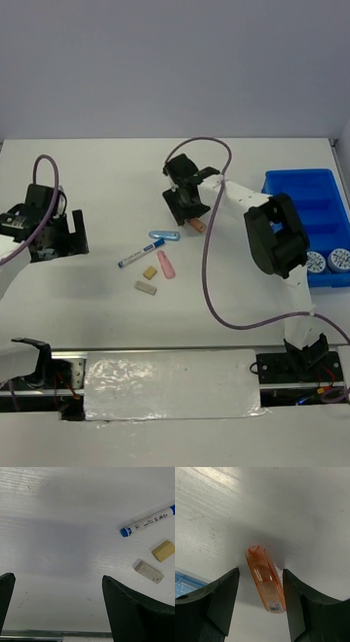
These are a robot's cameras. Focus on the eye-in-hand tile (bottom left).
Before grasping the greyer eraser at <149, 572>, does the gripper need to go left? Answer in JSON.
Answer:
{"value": false}
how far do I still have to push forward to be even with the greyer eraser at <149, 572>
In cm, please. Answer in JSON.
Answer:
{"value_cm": 8.4}
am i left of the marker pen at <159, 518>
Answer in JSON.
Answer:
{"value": true}
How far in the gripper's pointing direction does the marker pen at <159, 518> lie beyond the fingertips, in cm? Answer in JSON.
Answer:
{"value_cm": 12.4}
